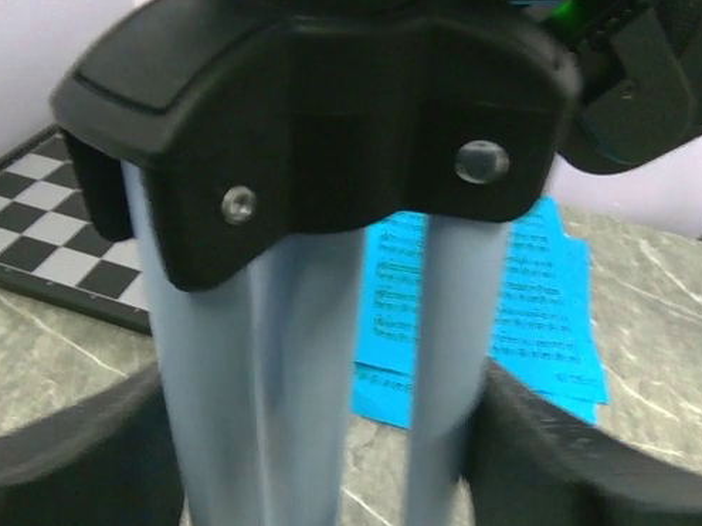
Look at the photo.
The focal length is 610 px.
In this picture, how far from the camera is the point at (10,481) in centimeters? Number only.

6.6

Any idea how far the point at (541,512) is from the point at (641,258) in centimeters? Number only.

60.3

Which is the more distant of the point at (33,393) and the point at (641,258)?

point at (641,258)

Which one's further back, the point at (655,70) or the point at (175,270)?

point at (655,70)

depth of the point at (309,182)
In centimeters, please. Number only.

7.9

